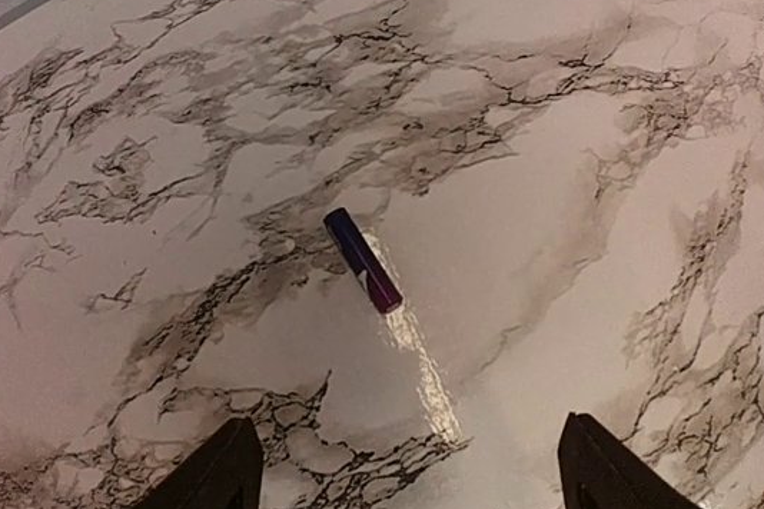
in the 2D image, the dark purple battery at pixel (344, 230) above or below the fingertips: Above.
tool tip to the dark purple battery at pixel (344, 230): 10.1cm.
